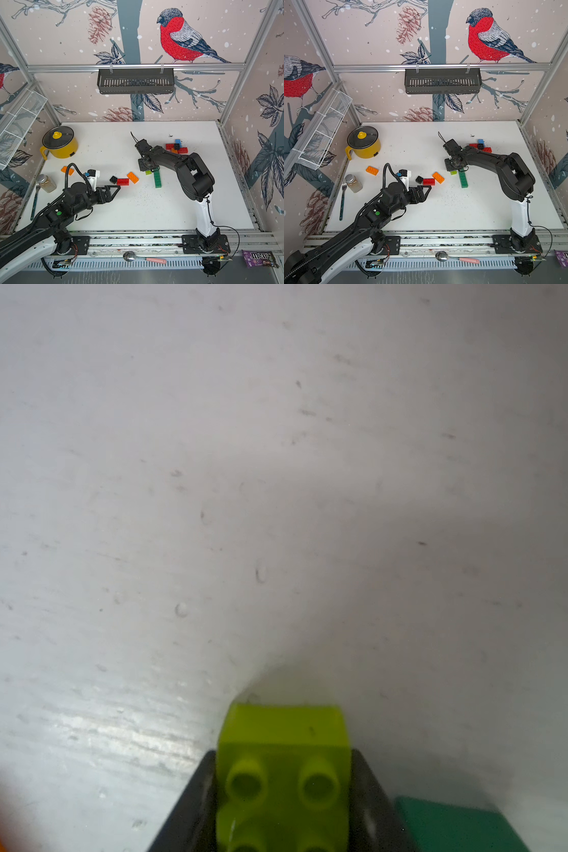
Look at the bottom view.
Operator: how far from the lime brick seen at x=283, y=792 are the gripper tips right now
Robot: 17 mm
